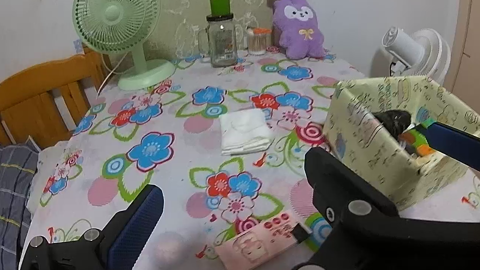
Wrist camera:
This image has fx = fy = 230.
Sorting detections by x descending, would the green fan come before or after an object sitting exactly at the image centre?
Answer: after
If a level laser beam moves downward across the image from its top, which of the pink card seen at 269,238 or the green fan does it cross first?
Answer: the green fan
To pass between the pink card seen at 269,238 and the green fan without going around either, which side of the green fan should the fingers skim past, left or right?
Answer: right
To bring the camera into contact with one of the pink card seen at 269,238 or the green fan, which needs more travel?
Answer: the green fan
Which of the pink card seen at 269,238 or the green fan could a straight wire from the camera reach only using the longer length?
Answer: the green fan
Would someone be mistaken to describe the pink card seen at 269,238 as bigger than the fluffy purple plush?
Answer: yes
